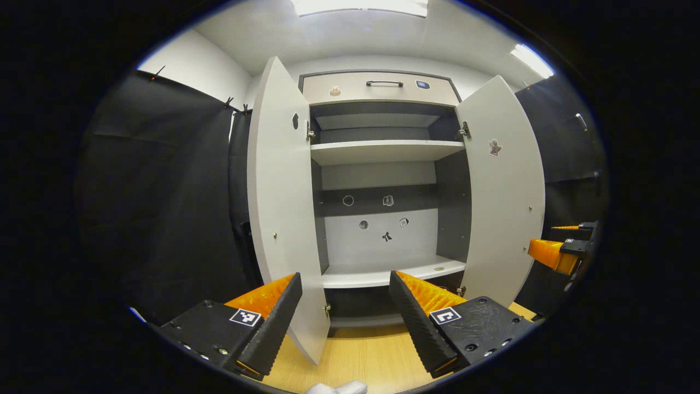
Prompt: pixel 309,306 further from lens than pixel 311,154
Response: Nope

Prompt: Would the shoe cabinet at 383,150 be more than 78 cm from the camera in this shot?
Response: Nope

Prompt: What's the distance to the dark handle at 384,83 from the camera position?
Response: 40.7 cm, roughly.

Prompt: How far away does pixel 330,147 sit from the point where this was shot?
Response: Its depth is about 42.1 cm.

Prompt: If I'm looking through this camera, how far away is pixel 434,313?
Response: Looks like 6.5 cm.

Prompt: Say whether pixel 352,209 sits closer to the lens than pixel 289,173 does.
Response: Nope

Prompt: How far from the camera would you say pixel 221,132 is?
Response: Depth: 75.9 cm.

